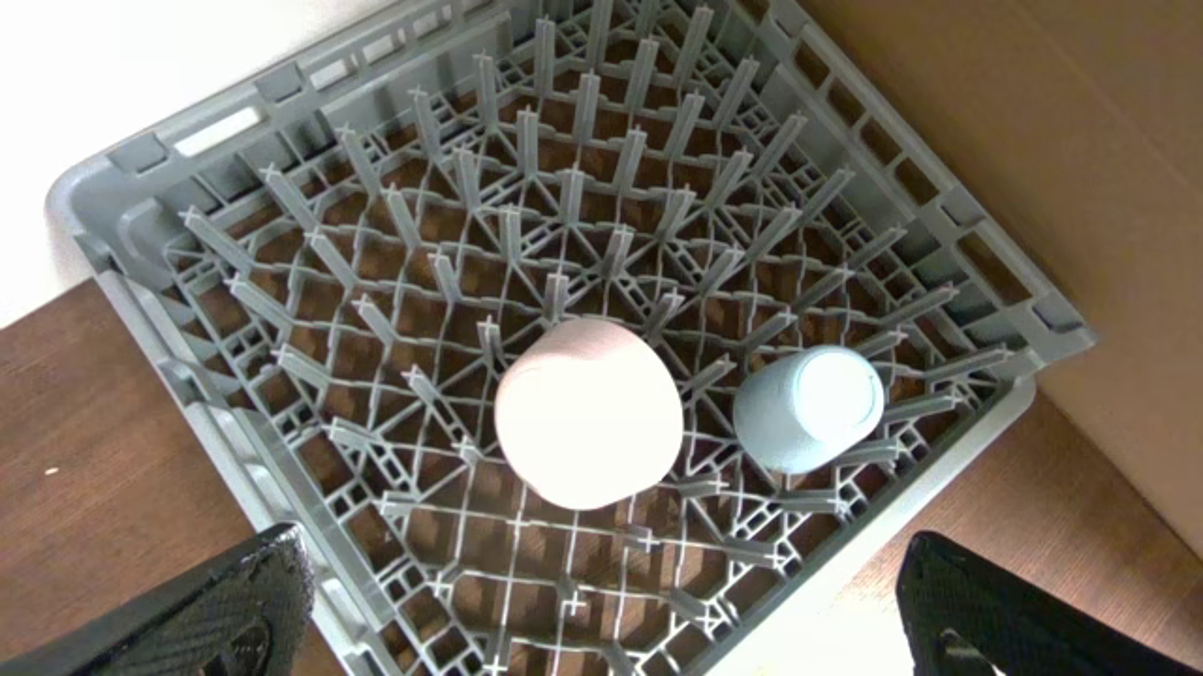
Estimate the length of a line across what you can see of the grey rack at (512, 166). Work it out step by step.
Physical span ≈ 48.9 cm
Edges: (246, 512), (882, 100)
Span in the image = √((882 - 246)² + (512 - 100)²) = 758 px
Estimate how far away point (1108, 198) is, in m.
0.361
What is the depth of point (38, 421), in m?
0.422
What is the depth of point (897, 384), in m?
0.481
